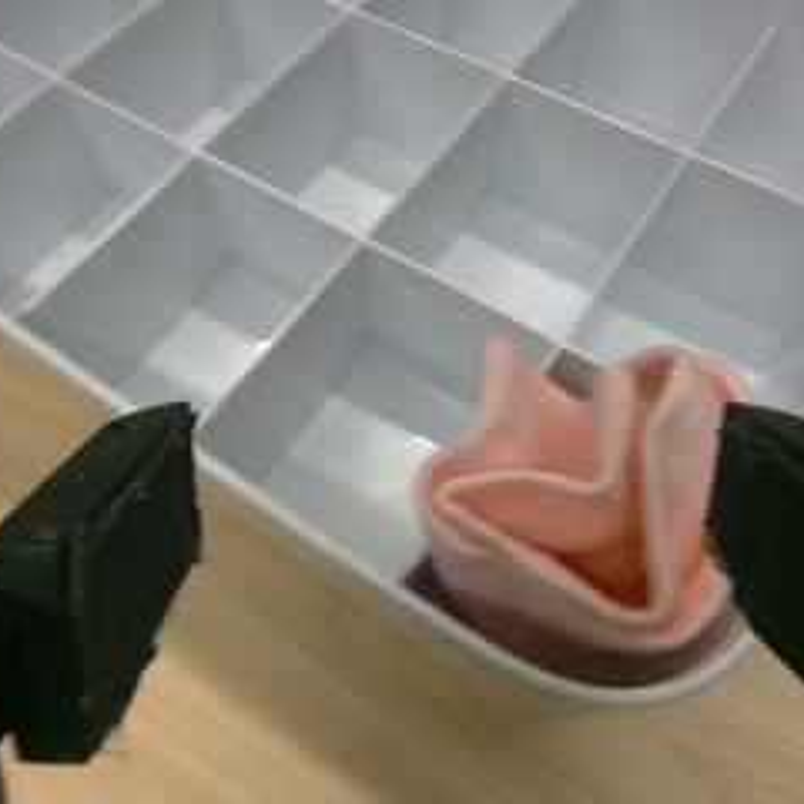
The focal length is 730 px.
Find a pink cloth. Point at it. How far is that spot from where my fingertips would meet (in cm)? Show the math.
Where the fingertips would meet: pixel (448, 444), depth ~ 11.2 cm
Pink cloth: pixel (561, 500), depth ~ 13.6 cm
Ahead = object depth - fingertip depth = 13.6 - 11.2 = 2.4 cm
Right of the fingertips ~ 2.3 cm
Down from the fingertips ~ 1.2 cm
Distance = sqrt(ahead**2 + right**2 + down**2) = sqrt(2.4**2 + 2.3**2 + 1.2**2) = 3.5 cm
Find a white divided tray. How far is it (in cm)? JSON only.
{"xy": [252, 195], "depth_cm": 21.7}
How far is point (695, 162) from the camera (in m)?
0.217
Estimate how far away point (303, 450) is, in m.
0.233
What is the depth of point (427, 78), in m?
0.255
